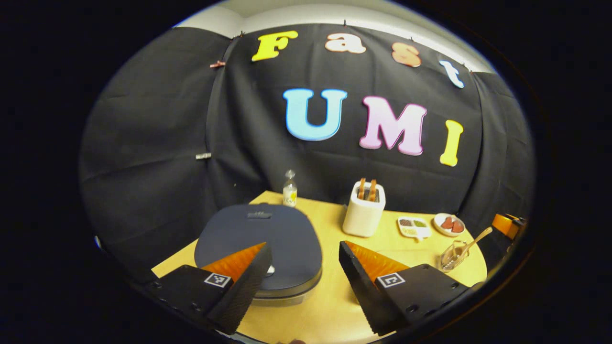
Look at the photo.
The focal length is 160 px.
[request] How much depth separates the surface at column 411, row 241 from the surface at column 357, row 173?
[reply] The difference in camera distance, the surface at column 357, row 173 minus the surface at column 411, row 241, is 0.308 m.
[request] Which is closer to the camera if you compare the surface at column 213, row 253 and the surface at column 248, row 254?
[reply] Checking the surface at column 213, row 253 against the surface at column 248, row 254, the one with less depth is the surface at column 248, row 254.
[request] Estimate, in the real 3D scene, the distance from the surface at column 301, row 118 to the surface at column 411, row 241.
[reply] The actual distance between the surface at column 301, row 118 and the surface at column 411, row 241 is close to 0.819 m.
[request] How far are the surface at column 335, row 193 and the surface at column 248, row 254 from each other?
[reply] The surface at column 335, row 193 and the surface at column 248, row 254 sit about 0.715 m from each other.
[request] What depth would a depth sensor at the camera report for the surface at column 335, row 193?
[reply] The distance between the lens and the surface at column 335, row 193 is 0.794 m.
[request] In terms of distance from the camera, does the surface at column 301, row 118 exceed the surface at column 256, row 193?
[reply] no
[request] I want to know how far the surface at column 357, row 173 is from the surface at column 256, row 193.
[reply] A straight line from the surface at column 357, row 173 to the surface at column 256, row 193 would be 0.612 m long.
